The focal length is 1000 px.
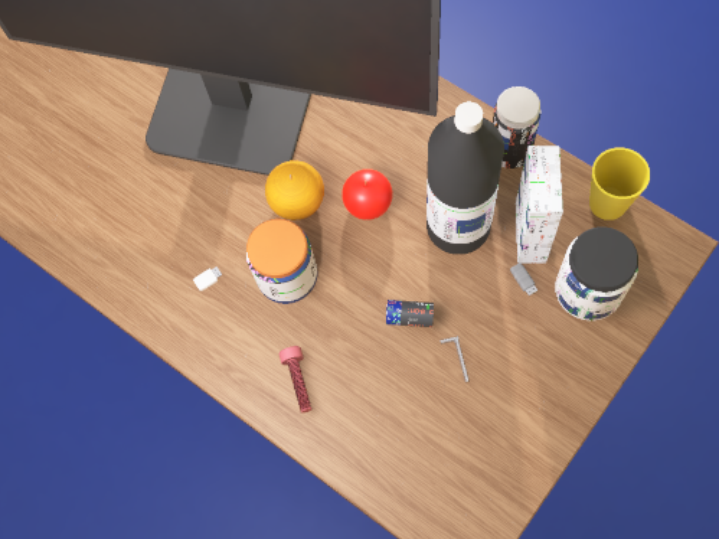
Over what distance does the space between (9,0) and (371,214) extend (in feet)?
1.80

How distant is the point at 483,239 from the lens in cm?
135.1

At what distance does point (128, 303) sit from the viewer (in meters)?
1.37

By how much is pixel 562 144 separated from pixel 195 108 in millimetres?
1197

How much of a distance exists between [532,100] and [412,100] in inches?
6.06

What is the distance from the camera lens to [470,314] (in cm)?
133.5

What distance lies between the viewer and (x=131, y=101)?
147.8 cm

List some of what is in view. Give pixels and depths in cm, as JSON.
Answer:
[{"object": "battery", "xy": [409, 313], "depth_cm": 130.6}, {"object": "jar", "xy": [281, 261], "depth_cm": 125.6}, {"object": "cup", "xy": [617, 180], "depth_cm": 136.5}, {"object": "monitor", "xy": [226, 18], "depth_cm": 120.7}]

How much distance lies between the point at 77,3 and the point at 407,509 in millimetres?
762

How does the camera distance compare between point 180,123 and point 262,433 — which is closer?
point 262,433

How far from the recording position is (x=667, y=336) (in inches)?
87.81

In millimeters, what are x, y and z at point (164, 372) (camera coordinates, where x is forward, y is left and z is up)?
(2265, 443, -235)

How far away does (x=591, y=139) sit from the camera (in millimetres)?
2407

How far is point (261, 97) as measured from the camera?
1456mm

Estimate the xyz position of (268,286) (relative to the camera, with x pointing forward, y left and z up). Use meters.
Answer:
(1.288, 0.117, -0.021)

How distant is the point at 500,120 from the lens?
1.30 m
